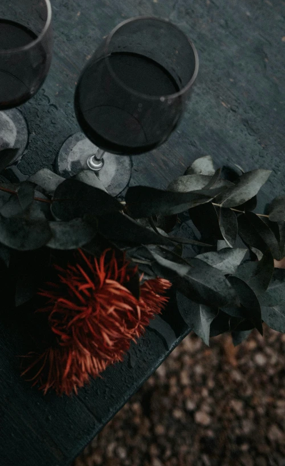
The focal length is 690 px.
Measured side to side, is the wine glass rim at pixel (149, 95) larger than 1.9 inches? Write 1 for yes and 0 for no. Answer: 1
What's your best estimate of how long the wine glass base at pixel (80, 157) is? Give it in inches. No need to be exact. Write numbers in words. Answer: Three inches
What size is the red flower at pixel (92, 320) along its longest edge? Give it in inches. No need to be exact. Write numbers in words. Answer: Five inches
